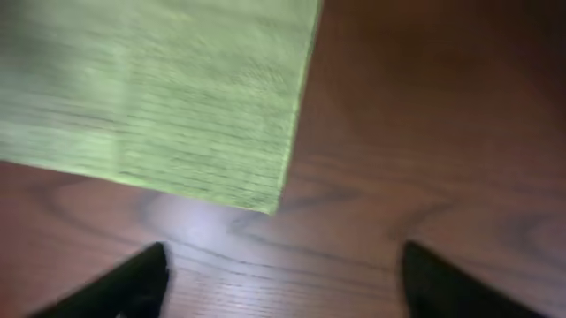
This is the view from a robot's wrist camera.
Question: How close are the fingertips to the cloth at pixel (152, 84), distance-wise? No need to be exact.
Answer: 0.21 m

